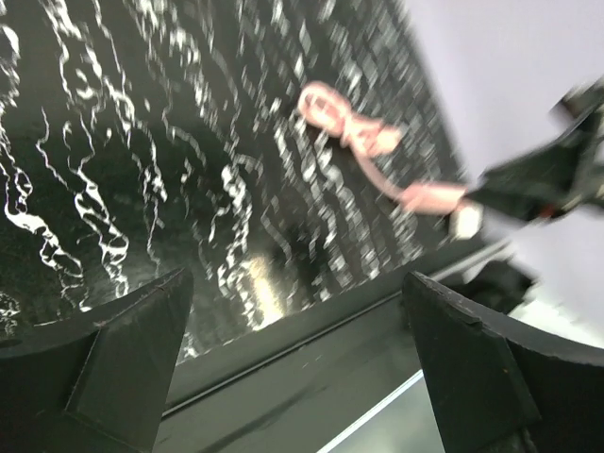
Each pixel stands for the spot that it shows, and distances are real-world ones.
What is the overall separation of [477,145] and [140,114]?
2.333 feet

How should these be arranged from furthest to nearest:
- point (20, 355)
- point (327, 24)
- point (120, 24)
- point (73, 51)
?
point (327, 24)
point (120, 24)
point (73, 51)
point (20, 355)

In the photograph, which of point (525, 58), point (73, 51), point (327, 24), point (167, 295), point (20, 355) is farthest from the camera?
point (525, 58)

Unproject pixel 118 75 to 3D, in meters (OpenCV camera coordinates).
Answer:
(-0.211, -0.177, 0.415)

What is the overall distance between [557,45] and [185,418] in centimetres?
85.5

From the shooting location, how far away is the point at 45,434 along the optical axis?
2.73 inches

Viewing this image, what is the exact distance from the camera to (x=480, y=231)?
2.651ft

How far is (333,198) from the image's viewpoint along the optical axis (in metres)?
0.56

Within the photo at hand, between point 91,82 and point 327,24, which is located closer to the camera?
point 91,82

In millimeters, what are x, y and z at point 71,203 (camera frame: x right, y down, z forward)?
(-227, -26, 356)

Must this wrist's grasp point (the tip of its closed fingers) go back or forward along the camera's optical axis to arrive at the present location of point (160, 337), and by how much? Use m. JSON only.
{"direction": "back", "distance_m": 0.032}

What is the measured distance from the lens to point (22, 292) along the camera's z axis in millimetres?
318

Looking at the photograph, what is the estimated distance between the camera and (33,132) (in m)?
0.35

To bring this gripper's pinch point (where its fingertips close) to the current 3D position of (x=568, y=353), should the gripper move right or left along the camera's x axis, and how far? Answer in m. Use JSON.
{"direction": "right", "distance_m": 0.051}

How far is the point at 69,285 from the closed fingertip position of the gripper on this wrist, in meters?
0.29

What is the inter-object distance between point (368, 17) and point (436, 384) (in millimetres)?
806

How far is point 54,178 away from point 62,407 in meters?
0.35

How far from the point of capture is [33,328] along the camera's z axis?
0.32m

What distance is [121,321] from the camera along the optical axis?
0.301 ft

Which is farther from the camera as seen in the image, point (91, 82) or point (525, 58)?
point (525, 58)

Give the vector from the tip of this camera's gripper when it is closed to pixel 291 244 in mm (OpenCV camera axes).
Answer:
(-15, 1, 348)

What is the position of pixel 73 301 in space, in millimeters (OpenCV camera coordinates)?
(-213, 66, 338)

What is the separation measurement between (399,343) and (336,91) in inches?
16.95

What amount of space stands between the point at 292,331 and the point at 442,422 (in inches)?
14.61

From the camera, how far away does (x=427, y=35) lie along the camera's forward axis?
852 millimetres

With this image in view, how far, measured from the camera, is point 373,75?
708mm
